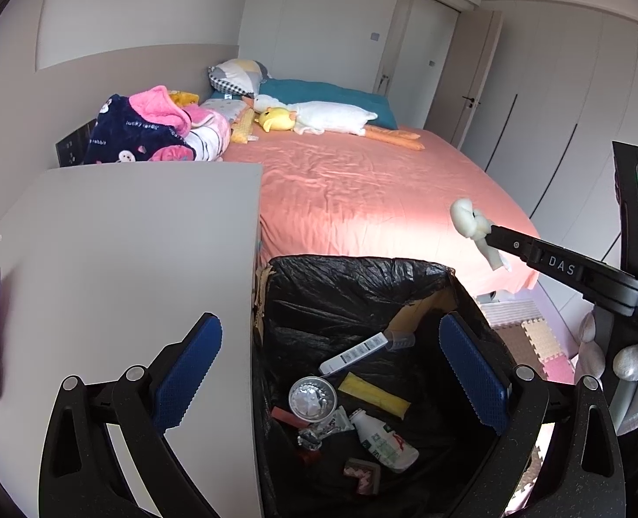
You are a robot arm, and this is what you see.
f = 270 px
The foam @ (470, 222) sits 18.7 centimetres from the camera.
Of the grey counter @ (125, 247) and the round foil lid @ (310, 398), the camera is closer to the grey counter.
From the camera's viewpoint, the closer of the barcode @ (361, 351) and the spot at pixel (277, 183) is the barcode @ (361, 351).
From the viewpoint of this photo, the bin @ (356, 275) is 42.3 centimetres away.
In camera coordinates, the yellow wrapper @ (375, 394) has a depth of 43.9 centimetres.
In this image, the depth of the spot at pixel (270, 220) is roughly 82.6 centimetres.
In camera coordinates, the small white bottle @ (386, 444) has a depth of 35.1 centimetres.
